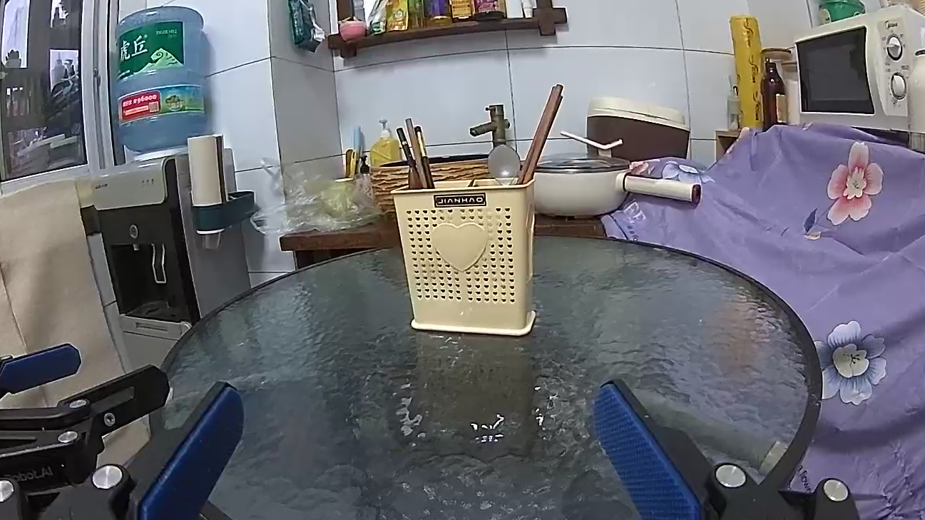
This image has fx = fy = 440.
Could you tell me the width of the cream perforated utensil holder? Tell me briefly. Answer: Around 13.4 cm across.
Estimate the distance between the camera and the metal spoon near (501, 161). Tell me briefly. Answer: Looks like 46.3 cm.
